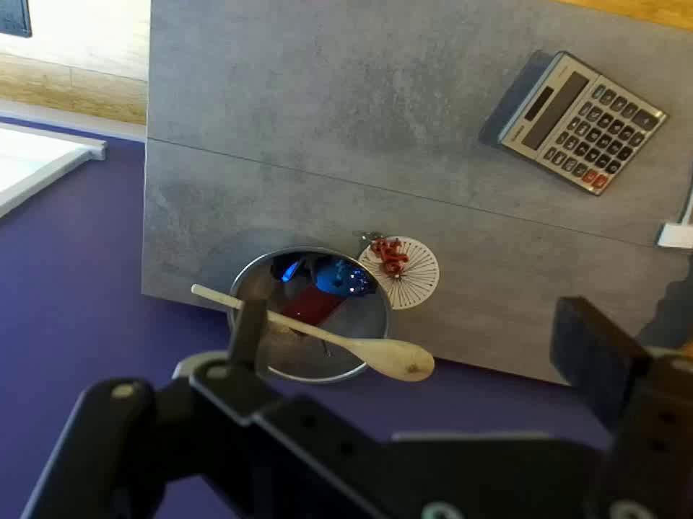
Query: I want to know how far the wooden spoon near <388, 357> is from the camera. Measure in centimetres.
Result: 64.9
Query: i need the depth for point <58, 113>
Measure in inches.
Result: 50.0
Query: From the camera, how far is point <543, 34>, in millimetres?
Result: 538
